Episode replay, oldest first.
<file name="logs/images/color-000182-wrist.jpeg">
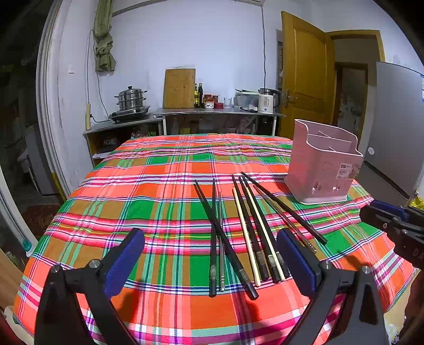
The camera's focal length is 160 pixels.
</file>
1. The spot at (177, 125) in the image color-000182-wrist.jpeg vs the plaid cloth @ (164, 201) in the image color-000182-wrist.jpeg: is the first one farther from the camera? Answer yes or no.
Yes
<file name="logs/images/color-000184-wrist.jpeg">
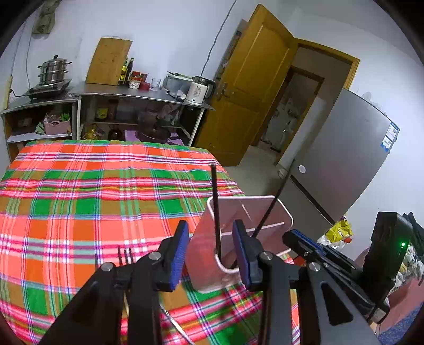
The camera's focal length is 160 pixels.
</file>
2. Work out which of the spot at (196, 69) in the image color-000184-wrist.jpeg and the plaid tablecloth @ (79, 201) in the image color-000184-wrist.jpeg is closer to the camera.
The plaid tablecloth @ (79, 201) in the image color-000184-wrist.jpeg
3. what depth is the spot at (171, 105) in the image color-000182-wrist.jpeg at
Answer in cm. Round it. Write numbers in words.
One hundred fifty centimetres
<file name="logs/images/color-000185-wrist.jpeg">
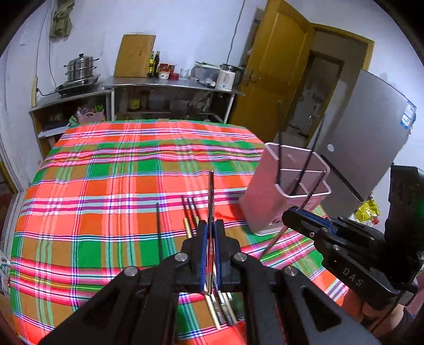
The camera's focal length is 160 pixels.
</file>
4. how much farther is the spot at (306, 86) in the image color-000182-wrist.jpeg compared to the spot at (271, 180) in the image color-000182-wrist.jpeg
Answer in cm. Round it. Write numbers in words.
Ninety-five centimetres
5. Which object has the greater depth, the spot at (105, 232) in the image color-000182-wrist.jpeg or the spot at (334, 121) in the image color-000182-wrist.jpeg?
The spot at (334, 121) in the image color-000182-wrist.jpeg
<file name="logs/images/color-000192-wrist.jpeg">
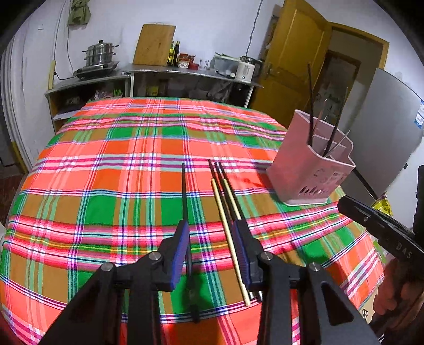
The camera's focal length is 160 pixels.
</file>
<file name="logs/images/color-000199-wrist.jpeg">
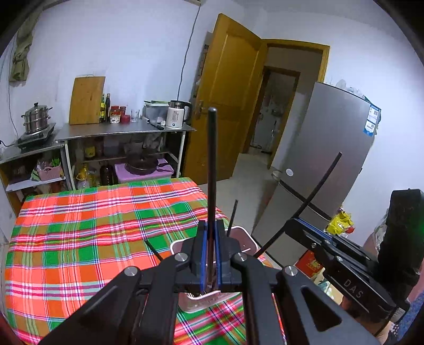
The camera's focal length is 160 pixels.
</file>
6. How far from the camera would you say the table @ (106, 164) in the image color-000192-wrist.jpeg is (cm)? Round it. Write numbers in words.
Twenty-three centimetres
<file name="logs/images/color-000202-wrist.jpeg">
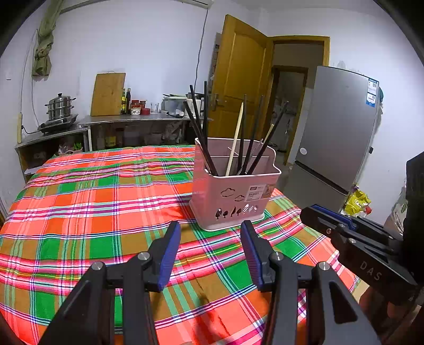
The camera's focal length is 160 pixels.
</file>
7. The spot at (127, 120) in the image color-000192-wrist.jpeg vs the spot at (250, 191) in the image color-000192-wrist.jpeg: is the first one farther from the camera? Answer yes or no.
Yes
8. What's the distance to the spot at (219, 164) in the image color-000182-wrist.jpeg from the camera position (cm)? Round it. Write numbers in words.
Thirty-nine centimetres
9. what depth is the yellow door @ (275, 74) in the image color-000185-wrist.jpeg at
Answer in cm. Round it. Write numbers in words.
One hundred thirty-four centimetres
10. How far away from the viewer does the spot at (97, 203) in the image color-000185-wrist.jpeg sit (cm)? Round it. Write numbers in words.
Twenty-four centimetres
